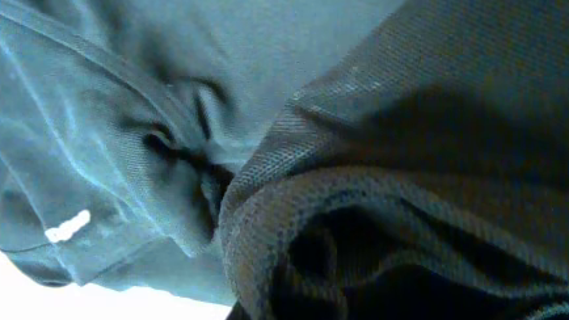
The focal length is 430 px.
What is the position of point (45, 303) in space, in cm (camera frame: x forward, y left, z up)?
(37.5, 20.7, -12.4)

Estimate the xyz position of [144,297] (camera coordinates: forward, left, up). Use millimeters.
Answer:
(284, 92, -90)

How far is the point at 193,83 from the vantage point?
0.169 m

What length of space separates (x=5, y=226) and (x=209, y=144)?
0.174 m

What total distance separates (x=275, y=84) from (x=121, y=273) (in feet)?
0.493

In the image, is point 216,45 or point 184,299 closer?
point 216,45

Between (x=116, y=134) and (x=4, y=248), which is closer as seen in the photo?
(x=116, y=134)

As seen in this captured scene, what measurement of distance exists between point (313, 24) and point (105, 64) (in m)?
0.085

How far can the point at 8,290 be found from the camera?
407 millimetres

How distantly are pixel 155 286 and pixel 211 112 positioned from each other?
120 millimetres

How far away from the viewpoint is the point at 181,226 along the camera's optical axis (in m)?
0.176

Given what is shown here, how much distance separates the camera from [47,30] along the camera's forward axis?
0.579 feet

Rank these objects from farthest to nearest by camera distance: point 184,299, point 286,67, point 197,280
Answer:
point 184,299 > point 197,280 > point 286,67

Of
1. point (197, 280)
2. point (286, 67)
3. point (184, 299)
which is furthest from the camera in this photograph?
point (184, 299)

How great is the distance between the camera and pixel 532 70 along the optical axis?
107 millimetres

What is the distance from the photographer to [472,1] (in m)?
0.108

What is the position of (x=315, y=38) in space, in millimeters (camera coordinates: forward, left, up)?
(150, -11, 43)

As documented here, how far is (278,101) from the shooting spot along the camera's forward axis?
16.5 cm

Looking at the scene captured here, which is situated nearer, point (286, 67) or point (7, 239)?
point (286, 67)

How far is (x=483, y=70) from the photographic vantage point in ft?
0.362

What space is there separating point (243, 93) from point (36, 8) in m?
0.097

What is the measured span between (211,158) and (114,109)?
43 millimetres

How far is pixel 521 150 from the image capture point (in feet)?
0.367
